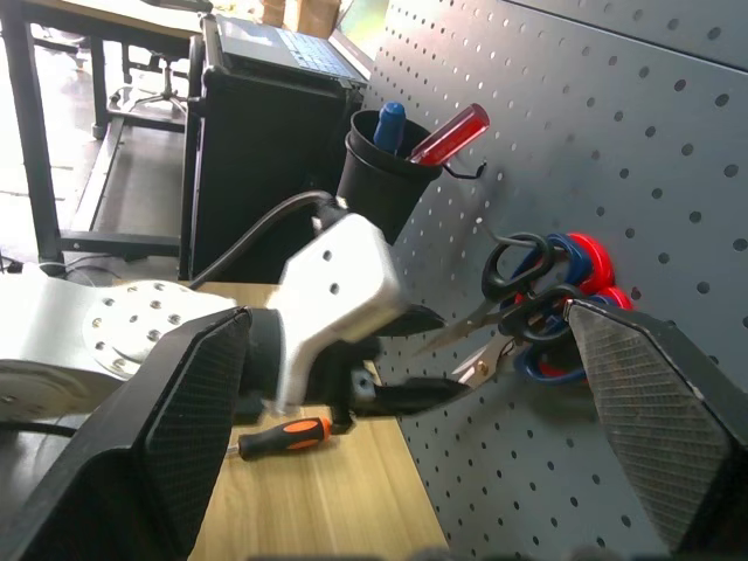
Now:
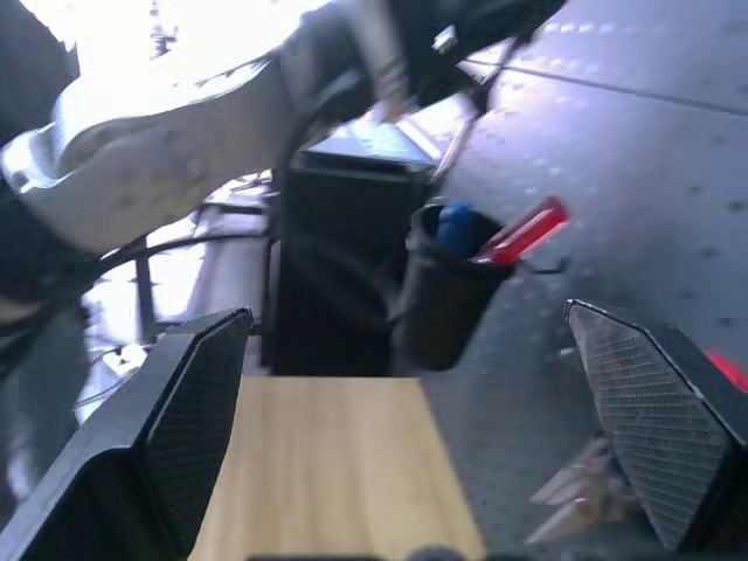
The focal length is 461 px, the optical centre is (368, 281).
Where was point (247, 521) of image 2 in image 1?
hidden
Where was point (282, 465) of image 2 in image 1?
hidden
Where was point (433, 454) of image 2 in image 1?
hidden
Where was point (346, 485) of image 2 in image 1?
hidden
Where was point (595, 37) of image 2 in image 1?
out of view
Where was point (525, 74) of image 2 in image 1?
out of view
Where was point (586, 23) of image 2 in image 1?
out of view
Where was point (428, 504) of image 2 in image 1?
hidden
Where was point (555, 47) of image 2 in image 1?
out of view
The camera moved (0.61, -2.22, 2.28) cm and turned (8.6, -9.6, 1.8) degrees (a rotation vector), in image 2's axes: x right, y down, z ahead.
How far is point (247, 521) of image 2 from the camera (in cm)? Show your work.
Same point in image 1: hidden, so can't triangulate
Depth by eye ~ 42.5 cm
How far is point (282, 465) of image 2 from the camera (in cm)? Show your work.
Same point in image 1: hidden, so can't triangulate
Depth by eye ~ 48.8 cm
